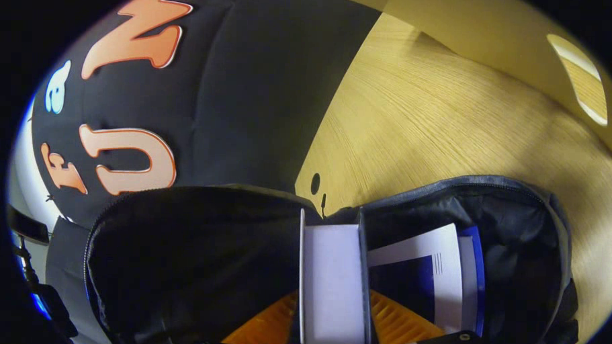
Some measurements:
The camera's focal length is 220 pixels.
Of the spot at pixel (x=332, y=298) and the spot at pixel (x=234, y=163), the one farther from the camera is the spot at pixel (x=234, y=163).
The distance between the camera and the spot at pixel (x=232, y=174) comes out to 590 mm.
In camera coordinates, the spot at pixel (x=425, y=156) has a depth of 214 mm.
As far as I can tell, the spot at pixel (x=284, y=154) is 594 mm from the camera.
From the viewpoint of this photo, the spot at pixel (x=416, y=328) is 68 mm away.
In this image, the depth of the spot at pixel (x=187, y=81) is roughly 348 mm.
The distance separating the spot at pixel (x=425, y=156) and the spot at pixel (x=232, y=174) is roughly 510 mm.
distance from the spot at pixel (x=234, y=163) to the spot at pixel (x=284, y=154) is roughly 141 mm
